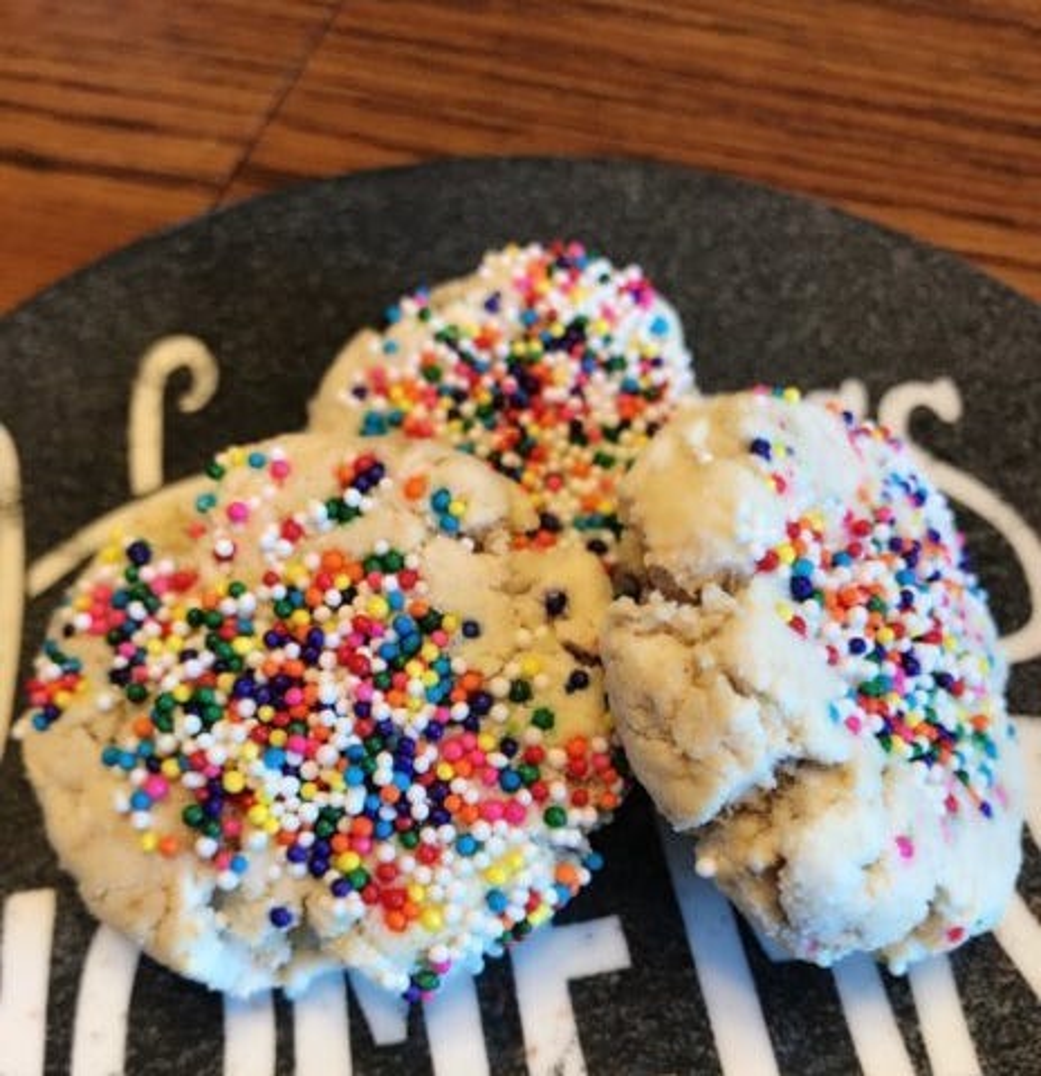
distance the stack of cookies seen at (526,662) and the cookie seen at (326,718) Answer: 0.8 in
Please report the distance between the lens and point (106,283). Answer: 10.9 in
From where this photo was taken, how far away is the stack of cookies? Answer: 9.3 in
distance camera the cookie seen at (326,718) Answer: 9.1 in
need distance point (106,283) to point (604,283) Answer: 2.3 in
